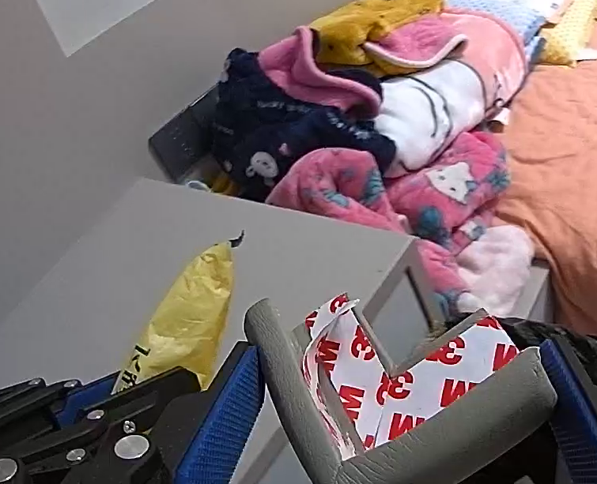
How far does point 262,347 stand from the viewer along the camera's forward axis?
114 millimetres

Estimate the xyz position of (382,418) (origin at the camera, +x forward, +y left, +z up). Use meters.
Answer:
(0.098, -0.017, -0.038)

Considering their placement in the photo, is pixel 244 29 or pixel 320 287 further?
pixel 244 29

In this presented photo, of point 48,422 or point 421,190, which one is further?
point 421,190

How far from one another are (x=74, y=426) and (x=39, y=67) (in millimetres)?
593

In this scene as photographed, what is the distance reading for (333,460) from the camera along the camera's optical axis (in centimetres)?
9.2

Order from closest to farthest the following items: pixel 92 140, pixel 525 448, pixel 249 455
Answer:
pixel 249 455, pixel 525 448, pixel 92 140

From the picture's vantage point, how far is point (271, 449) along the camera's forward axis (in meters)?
0.31

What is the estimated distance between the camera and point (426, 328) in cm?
43.2

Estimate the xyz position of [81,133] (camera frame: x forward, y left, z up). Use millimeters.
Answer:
(649, 325, 152)

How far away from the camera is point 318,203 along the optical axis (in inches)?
21.76

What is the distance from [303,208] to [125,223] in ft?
0.83

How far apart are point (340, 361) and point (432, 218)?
57.4 centimetres

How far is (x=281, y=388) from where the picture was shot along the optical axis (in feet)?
0.35

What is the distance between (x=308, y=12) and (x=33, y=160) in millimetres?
587

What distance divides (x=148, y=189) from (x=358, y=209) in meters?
0.31

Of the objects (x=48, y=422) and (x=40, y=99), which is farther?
(x=40, y=99)

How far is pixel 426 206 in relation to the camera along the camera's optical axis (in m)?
0.66

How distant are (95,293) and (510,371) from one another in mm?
534

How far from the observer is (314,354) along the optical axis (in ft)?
0.37

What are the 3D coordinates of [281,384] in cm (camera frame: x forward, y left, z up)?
(10.6, 0.5, -3.2)

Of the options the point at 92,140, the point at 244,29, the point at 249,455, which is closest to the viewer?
the point at 249,455

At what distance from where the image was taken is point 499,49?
2.711ft
